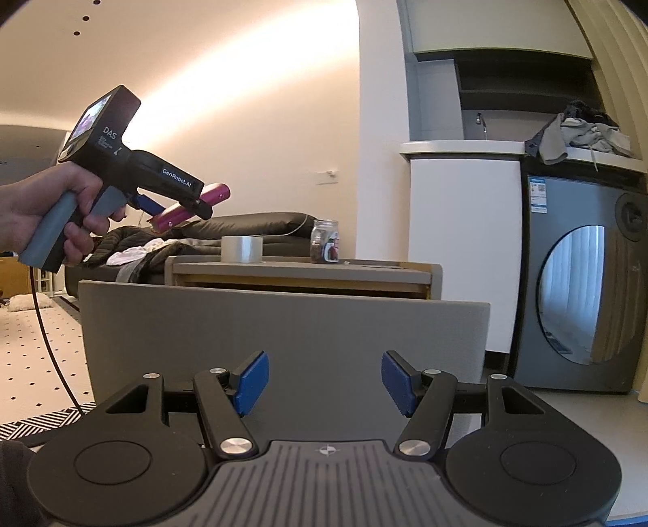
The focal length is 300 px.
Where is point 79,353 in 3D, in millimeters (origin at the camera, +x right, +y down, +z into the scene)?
(-1129, 303, 1016)

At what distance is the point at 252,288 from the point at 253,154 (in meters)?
2.169

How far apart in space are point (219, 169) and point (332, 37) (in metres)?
1.538

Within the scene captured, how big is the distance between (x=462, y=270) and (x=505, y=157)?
48.6cm

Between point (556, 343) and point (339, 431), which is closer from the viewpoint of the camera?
point (339, 431)

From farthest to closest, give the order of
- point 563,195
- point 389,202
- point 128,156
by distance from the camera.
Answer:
point 389,202
point 563,195
point 128,156

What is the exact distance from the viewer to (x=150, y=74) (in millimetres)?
2645

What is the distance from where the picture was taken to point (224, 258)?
611 mm

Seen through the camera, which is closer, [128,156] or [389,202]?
[128,156]

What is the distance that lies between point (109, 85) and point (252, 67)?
2.375 meters

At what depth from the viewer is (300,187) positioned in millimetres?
2086

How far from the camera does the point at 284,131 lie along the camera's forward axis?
2.126m

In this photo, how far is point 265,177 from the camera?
88.13 inches

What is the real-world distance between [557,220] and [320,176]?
1555mm

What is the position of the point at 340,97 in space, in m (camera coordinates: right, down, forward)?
(0.103, -1.362, 1.866)

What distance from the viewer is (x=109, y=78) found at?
2477 mm

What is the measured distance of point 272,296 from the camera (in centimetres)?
22.9

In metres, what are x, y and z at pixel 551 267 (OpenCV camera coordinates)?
(0.794, -0.069, 0.846)

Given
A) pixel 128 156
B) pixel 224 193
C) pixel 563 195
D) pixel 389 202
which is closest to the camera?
pixel 128 156

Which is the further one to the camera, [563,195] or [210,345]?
[563,195]

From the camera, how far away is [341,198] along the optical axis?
193.8 centimetres

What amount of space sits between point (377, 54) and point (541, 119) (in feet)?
3.375

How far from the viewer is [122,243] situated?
1969mm
